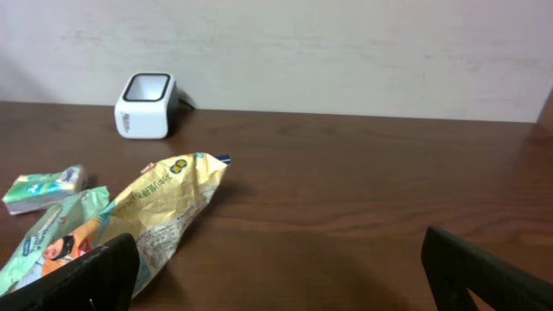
how far left-right is the green packet seen at <70, 212> relative to the hand
Give it in millimetres. Number only. Use signs: + is right.
-204
how far do I still have to push forward to be even with the green packet seen at <70, 212>
Give it in millimetres. Number only.
154
